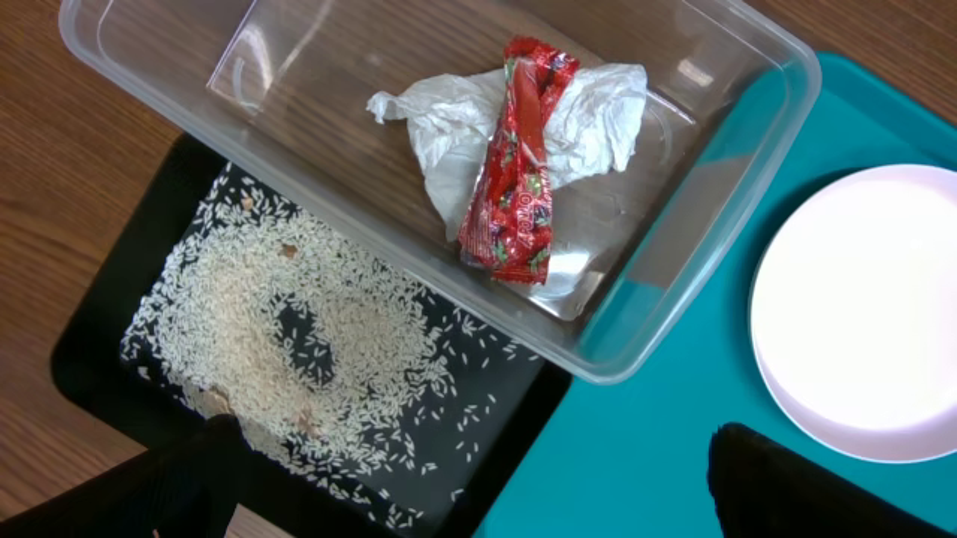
Getting the fingertips onto the white napkin @ <450, 105> requires moving 1 inch to the left, 1 inch up and 8 inches forward.
The lateral correction needed for the black tray @ <97, 383> is to the left.
For alignment with the red wrapper @ <506, 224>, the direction of travel is right.
For the fingertips to be even with the black tray @ <97, 383>, the arm must advance 7 inches.
The along-axis distance from the fingertips to the red wrapper @ <506, 224> works out to 7 inches.
